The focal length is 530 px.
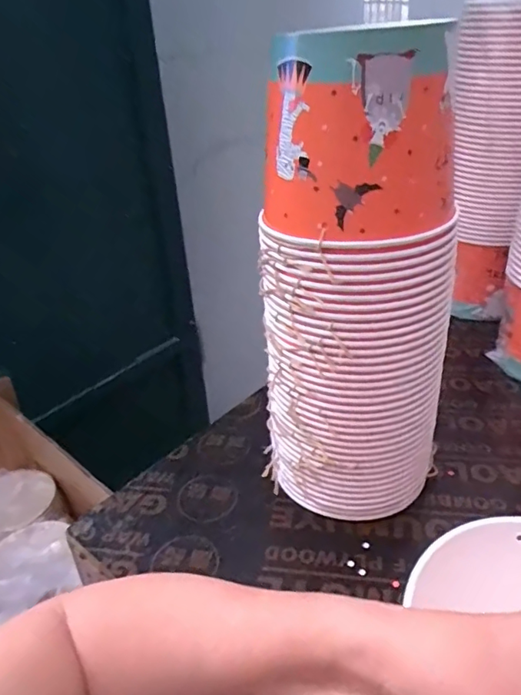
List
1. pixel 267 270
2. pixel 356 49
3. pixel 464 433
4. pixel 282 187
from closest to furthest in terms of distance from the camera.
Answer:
pixel 356 49
pixel 282 187
pixel 267 270
pixel 464 433

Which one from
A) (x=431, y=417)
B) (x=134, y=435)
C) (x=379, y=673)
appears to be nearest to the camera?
(x=379, y=673)

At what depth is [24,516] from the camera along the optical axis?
3.509 ft

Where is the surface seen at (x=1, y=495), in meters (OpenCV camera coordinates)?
(-0.541, 0.310, 1.114)

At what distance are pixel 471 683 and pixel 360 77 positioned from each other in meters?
0.333

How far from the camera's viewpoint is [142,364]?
156.4 centimetres

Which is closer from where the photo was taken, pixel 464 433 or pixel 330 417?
pixel 330 417

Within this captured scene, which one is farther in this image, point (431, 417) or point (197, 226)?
point (197, 226)

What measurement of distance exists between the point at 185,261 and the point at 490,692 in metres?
1.427

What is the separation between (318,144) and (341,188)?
0.111 feet

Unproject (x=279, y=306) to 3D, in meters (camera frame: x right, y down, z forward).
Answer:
(0.016, -0.035, 0.450)

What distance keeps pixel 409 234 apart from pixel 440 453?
1.010 ft

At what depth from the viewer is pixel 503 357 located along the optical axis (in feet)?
2.411

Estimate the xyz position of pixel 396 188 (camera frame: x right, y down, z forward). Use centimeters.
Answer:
(9.6, -11.2, 37.4)

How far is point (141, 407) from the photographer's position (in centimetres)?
165.5

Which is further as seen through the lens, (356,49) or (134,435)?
(134,435)

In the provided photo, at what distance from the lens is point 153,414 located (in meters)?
1.711

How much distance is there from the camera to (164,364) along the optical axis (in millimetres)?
1643

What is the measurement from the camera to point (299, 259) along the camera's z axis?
40.9 cm

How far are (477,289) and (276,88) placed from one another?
56.0 cm

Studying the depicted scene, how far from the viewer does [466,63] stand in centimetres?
69.4

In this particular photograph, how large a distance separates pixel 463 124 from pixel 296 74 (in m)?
0.443

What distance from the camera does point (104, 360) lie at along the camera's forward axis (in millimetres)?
1419
